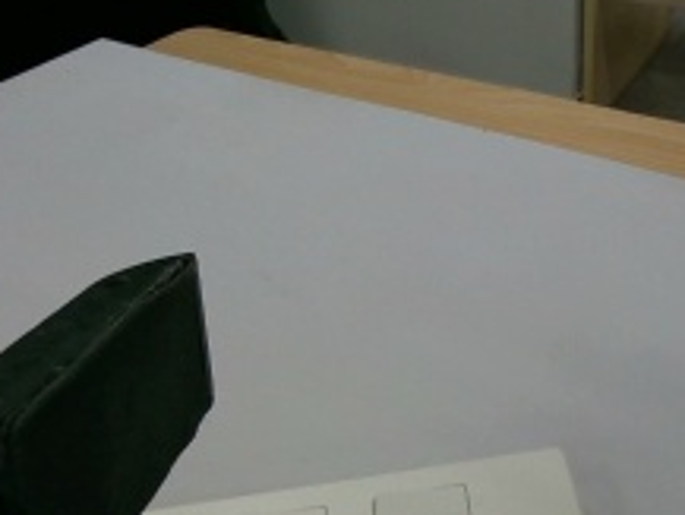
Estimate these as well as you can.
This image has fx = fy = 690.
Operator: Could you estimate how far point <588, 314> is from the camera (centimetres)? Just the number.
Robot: 29.2
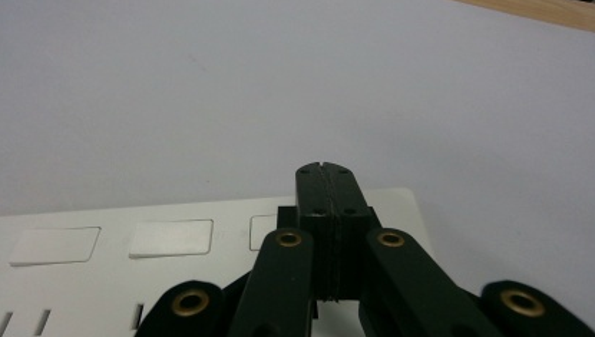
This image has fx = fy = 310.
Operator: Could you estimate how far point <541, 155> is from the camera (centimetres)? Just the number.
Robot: 15.6
